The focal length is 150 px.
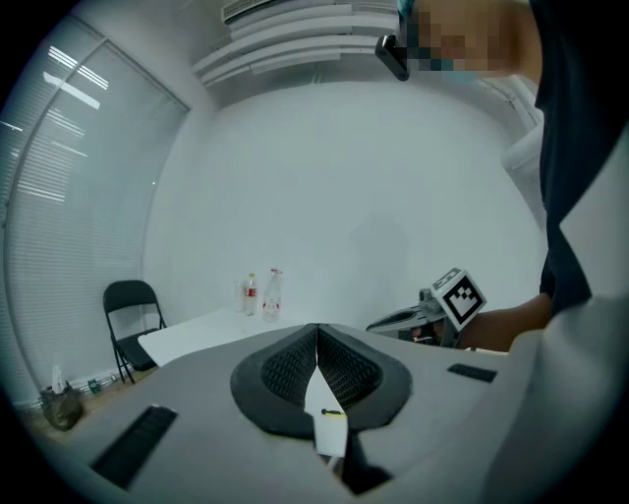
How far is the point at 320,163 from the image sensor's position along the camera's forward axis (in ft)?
2.77

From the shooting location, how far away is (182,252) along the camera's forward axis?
101.0 cm

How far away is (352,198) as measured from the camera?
2.584ft

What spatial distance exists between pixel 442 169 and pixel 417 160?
0.586 ft

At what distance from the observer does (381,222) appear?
0.74 m

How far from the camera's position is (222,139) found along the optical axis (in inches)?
42.16

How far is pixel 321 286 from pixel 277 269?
0.907 feet

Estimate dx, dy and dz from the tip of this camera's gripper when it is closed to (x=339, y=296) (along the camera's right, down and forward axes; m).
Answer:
(0.119, 0.188, 0.656)

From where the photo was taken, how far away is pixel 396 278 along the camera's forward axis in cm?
71.1

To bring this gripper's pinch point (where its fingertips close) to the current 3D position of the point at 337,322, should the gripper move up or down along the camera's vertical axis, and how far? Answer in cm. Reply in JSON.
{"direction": "down", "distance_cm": 33.4}

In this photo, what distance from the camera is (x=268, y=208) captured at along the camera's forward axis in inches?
34.93

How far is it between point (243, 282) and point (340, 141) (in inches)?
42.56

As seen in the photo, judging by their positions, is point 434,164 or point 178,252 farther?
point 178,252

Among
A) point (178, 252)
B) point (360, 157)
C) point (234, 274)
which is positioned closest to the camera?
point (360, 157)

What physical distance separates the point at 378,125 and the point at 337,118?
298mm

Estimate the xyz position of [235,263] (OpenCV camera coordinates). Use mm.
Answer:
(-525, 77, 898)

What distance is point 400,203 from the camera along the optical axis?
731mm

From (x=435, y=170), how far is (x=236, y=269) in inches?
55.37

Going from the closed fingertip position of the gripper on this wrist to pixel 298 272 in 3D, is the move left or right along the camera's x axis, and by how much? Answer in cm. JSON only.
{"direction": "left", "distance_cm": 10.6}

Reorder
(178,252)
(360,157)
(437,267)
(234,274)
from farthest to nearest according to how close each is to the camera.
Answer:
1. (178,252)
2. (234,274)
3. (360,157)
4. (437,267)

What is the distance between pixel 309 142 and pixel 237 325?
47.19 inches

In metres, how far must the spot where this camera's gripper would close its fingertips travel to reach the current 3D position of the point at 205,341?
0.66

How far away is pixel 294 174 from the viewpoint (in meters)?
0.87

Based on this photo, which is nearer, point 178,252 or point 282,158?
point 282,158

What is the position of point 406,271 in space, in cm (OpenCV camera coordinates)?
(47.3, 10.3, 70.2)

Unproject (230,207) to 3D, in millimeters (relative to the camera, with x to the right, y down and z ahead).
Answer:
(-607, -317, 949)

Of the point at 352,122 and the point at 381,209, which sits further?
the point at 352,122
